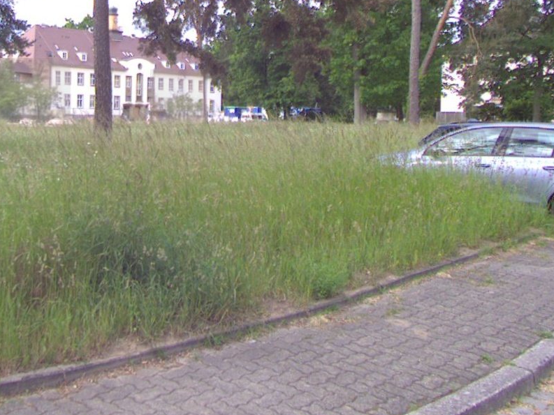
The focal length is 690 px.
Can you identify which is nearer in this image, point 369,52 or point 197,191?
point 197,191

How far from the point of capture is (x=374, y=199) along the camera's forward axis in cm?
720

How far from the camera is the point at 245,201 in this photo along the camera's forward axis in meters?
6.06

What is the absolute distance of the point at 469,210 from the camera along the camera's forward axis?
836cm

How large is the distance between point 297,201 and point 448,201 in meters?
2.52

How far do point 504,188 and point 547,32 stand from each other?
6018 cm

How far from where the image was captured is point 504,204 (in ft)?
30.6

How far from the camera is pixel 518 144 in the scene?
1022cm

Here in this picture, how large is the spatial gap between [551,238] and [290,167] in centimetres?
371

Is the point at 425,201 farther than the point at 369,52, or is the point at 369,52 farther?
the point at 369,52

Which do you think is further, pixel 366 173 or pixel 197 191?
pixel 366 173

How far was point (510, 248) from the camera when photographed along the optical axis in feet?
26.9

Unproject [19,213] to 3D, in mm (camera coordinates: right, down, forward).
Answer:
(-1703, 56, 4432)

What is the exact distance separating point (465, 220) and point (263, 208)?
9.49ft

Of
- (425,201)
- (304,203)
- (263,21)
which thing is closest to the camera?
(304,203)

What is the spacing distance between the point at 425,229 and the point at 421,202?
0.26m

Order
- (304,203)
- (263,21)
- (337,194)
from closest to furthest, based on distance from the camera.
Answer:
(304,203), (337,194), (263,21)

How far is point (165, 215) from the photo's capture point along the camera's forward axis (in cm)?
532

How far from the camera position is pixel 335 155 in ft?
26.5

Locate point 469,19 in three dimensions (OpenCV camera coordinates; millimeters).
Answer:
(15119, -14738, 59450)

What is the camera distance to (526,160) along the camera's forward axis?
34.7 ft

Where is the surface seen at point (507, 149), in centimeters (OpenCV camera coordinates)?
(303, -80, 1030)

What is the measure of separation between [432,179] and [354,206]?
2.23m
